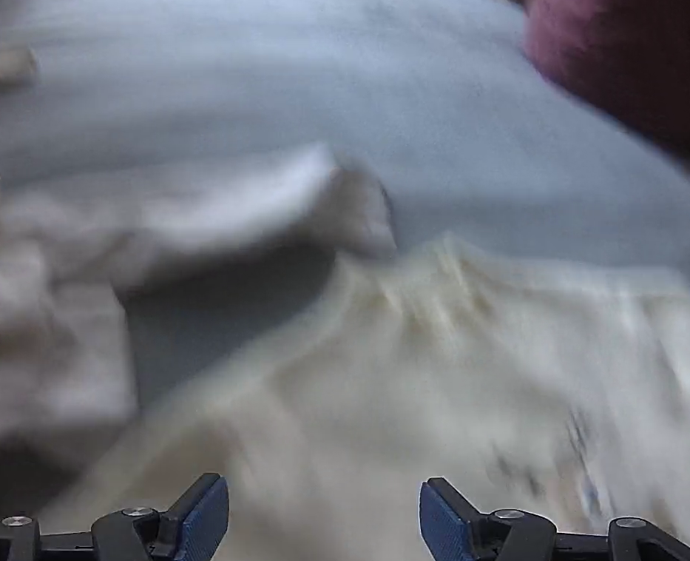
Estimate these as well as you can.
Q1. The point at <546, 406> and the grey bed at <248, 58>: how much farther off is the second one in centimeters? Number only.
A1. 28.5

Q2. How far are the cream garment at <433, 374> and the grey bed at <248, 58> from each other in centimeters? Number only.
A2. 47.1

Q3. Any idea how far the point at <95, 246> is from the point at <317, 418> in centimeters? Number only.
A3. 19.1

Q4. quick check: the point at <504, 95> or the cream garment at <433, 374> closer to cam?
A4. cream garment at <433, 374>

Q5. what is distance of the point at <600, 102> to the camera
Report lengths in centimeters. Number only.
A5. 86.4

Q6. How far from the camera would you say the point at <95, 246> is in centimeters? Number only.
A6. 35.1

Q7. Tell me the distance from the camera to the point at <300, 308>. Report lengths in centimeters. Number only.
A7. 36.6

